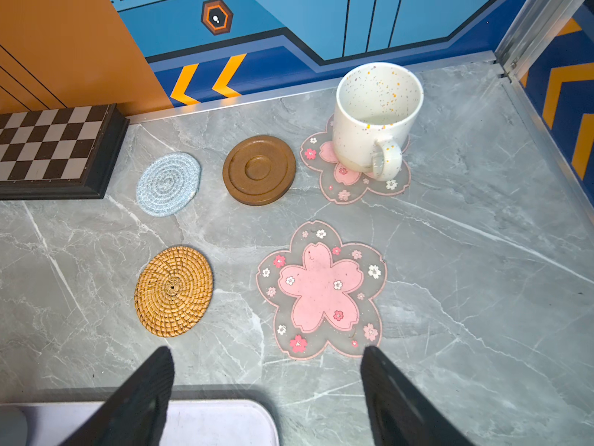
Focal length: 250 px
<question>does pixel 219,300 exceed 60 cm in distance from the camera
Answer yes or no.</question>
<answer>no</answer>
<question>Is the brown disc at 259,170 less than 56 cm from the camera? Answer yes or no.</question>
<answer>yes</answer>
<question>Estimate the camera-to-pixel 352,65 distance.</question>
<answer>44.2 cm</answer>
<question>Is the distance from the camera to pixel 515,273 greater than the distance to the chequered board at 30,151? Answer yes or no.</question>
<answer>no</answer>
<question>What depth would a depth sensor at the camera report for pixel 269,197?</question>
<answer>34.5 cm</answer>
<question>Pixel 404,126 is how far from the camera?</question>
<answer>27.5 cm</answer>
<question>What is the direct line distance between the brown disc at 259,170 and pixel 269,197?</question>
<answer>4.9 cm</answer>
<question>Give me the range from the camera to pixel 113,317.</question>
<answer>30.6 cm</answer>
